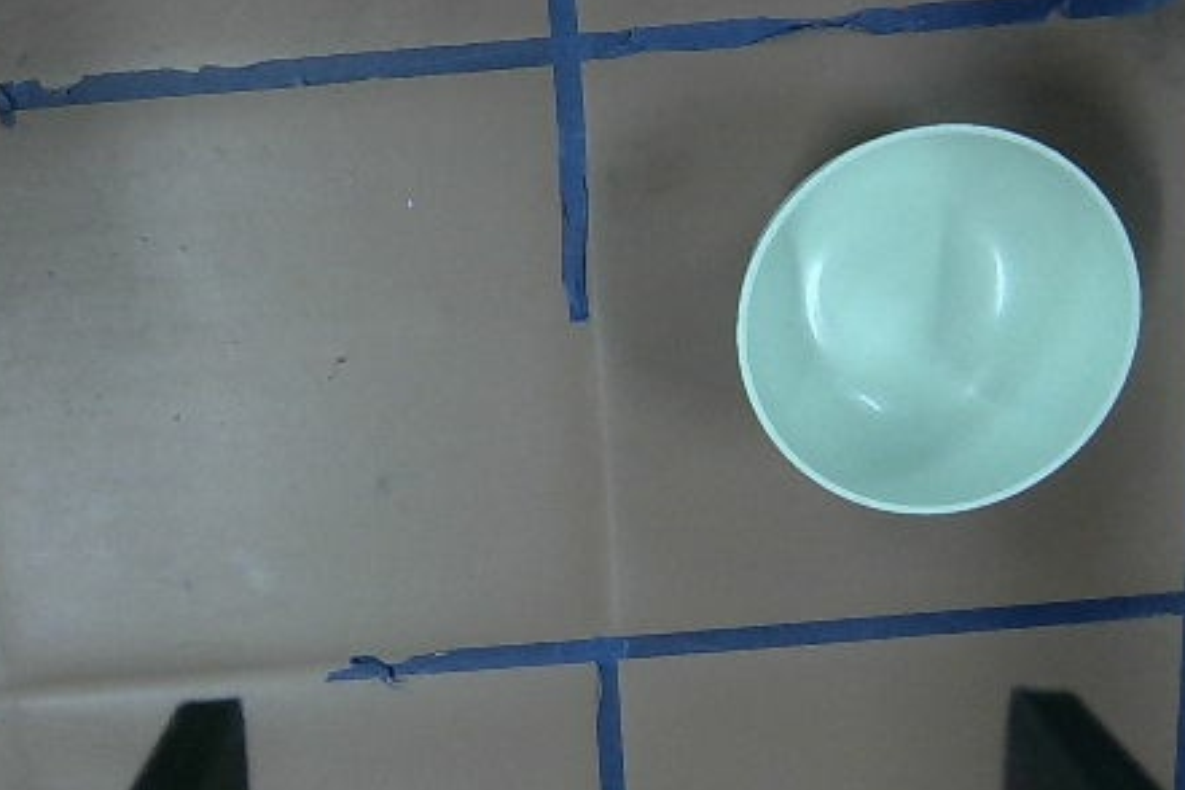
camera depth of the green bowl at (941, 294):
18.1 inches
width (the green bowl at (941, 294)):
5.1 inches
